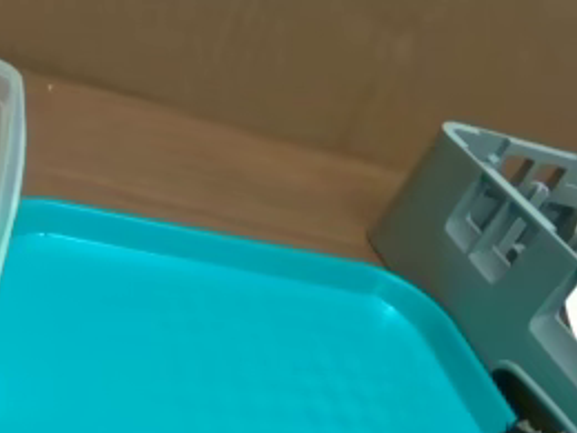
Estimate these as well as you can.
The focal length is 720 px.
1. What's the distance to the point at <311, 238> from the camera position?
Approximately 0.533 m
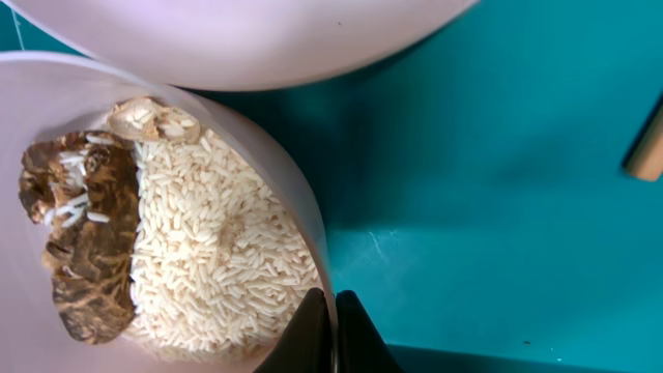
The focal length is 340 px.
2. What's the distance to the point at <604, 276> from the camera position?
Approximately 0.112 m
